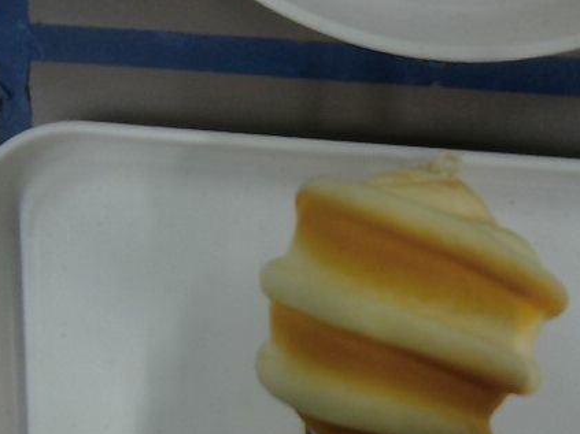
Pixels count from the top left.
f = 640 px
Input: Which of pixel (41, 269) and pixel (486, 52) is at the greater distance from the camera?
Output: Pixel (41, 269).
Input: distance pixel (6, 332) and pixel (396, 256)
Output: 13.0cm.
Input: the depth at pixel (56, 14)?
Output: 17.8cm.
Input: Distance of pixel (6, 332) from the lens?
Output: 19.3cm.
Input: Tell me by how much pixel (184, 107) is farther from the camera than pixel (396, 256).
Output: 6.0cm.
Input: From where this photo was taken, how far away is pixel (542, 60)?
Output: 16.8cm.
